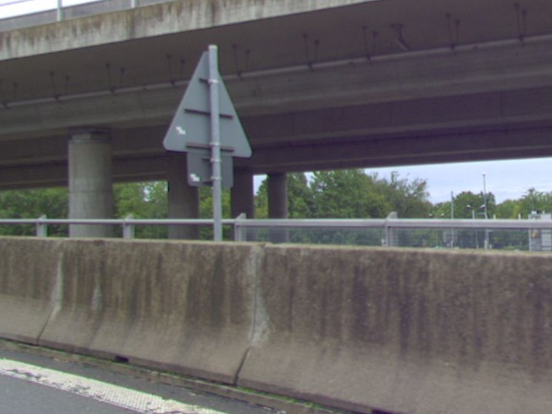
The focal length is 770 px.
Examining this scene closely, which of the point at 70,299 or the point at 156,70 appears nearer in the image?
the point at 70,299

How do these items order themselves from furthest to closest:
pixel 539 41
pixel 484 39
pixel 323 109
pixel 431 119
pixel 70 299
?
pixel 431 119 > pixel 323 109 > pixel 484 39 > pixel 539 41 > pixel 70 299

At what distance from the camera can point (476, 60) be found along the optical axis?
54.9 ft

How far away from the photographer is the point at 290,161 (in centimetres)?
3827

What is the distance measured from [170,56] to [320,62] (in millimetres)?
3515

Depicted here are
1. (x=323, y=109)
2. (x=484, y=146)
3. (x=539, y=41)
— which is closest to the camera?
(x=539, y=41)

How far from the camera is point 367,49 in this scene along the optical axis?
17.9 metres

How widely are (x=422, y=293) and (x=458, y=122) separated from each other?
31320 mm

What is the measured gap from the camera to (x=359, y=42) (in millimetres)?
17378

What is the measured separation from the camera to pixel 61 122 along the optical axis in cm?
2457

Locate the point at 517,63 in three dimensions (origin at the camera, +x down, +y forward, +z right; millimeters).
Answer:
(-3059, 16253, 5263)

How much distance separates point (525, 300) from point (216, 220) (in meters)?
39.7

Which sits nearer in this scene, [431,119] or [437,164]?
[431,119]

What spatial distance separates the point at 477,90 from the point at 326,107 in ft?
13.4

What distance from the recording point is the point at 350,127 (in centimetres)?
2733

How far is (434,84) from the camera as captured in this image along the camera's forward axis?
1754 centimetres

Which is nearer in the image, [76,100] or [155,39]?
[155,39]

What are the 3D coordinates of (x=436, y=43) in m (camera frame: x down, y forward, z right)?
(-3.59, 17.09, 3.61)

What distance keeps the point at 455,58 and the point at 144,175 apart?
98.1ft

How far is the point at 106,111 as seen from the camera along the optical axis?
2342cm

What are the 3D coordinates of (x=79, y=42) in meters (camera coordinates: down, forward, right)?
(-3.65, 18.80, -4.30)

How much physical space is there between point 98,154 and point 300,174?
23.2 m

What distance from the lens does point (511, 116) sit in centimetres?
2379
